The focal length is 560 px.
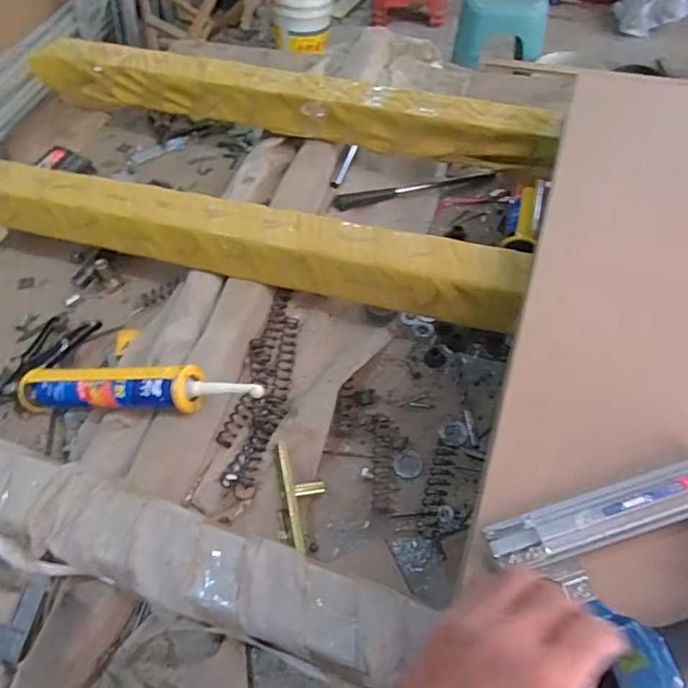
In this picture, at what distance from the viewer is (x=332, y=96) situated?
88.3cm

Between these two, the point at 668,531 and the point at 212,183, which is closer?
the point at 668,531

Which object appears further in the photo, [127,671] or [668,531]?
[127,671]

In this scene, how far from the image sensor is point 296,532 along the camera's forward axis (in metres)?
0.62

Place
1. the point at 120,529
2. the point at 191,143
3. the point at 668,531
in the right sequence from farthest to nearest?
the point at 191,143
the point at 120,529
the point at 668,531

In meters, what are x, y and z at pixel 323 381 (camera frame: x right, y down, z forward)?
(-0.026, 0.048, 0.717)

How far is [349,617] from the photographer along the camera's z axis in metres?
0.47

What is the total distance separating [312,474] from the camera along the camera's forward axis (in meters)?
0.68

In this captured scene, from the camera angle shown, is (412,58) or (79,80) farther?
(412,58)

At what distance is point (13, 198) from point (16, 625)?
566mm

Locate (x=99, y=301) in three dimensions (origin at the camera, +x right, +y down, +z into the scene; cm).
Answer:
(-38.0, -6.5, 86.7)

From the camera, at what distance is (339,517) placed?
2.174 feet

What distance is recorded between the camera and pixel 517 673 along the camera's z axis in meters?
0.27

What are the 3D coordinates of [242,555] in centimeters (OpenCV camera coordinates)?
(-9.2, 19.0, 50.1)

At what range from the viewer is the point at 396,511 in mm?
653

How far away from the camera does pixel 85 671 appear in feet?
1.77

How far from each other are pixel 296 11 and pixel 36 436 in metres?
2.34

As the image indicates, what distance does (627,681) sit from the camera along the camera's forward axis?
0.34 meters

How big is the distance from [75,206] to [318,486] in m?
0.51

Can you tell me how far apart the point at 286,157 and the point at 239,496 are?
56.7cm

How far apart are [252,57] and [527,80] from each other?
0.57m

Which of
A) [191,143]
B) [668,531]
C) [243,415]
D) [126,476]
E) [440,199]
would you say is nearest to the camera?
[668,531]

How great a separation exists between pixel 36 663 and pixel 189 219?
0.53 meters
